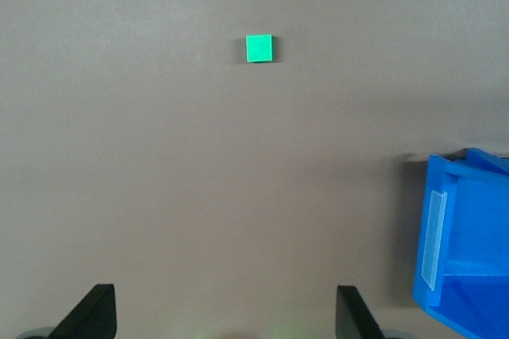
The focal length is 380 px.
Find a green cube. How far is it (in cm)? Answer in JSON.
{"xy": [259, 45], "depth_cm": 52.1}
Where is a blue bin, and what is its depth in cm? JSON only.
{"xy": [487, 253], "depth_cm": 61.3}
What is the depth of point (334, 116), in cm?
57.0
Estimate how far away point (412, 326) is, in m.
0.664
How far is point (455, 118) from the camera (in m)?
0.556
